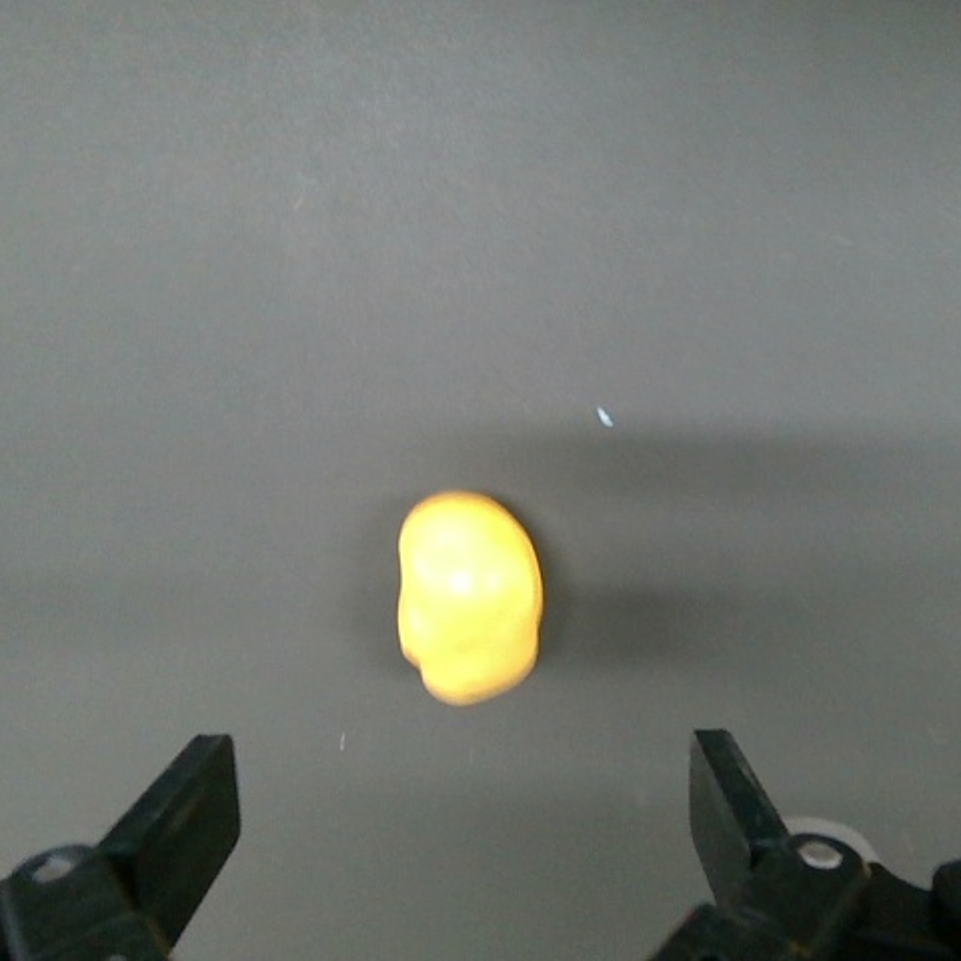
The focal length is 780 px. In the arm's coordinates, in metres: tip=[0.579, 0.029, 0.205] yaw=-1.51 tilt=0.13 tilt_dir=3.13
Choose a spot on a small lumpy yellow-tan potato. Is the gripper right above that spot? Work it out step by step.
Small lumpy yellow-tan potato: at (471, 601)
Where the gripper would land: (493, 550)
Gap right in the picture ≈ -0.009 m
Gap up in the picture ≈ -0.020 m
Picture right, in the arm's axes = (cos(yaw), sin(yaw)) = (cos(-1.51), sin(-1.51)) = (0.061, -0.998)
Picture up, in the arm's axes = (-sin(yaw), cos(yaw)) = (0.998, 0.061)
Move = gap right · picture right + gap up · picture up = -0.009 · (0.061, -0.998) + (-0.020) · (0.998, 0.061) = (-0.021, 0.008) m
Goal = tip + move = (0.579, 0.029) + (-0.021, 0.008) = (0.558, 0.037) m
Length of the move = √((-0.021)² + 0.008²) = 0.022 m
Lined up (within 0.02 m)? 0.022 ≥ 0.02, so no
